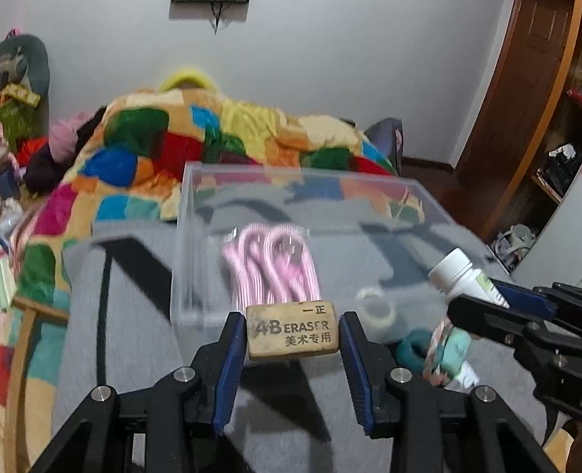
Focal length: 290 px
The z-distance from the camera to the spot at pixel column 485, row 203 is 1915 mm.
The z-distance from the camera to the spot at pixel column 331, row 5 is 1246 mm.
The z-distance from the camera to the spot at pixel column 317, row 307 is 123 mm.
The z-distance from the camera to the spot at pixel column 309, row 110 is 1711 mm.
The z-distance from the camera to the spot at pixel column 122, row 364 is 165 mm.
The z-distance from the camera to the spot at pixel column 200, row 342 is 147 mm.
